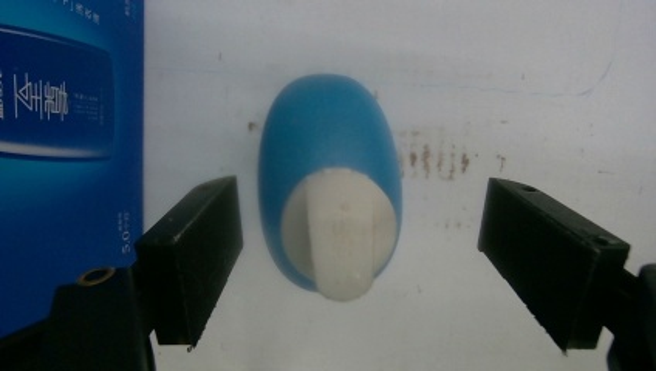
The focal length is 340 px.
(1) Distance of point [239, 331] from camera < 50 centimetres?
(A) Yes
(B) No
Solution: (A)
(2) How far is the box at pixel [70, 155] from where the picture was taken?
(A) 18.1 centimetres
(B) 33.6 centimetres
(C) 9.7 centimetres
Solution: (A)
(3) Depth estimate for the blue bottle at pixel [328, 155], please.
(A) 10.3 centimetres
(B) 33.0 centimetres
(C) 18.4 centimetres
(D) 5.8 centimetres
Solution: (A)
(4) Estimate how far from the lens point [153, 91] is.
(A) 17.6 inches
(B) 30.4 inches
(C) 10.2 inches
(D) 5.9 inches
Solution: (C)
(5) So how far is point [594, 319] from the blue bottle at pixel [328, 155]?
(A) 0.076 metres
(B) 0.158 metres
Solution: (A)
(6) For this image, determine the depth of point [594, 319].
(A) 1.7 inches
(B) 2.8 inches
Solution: (B)
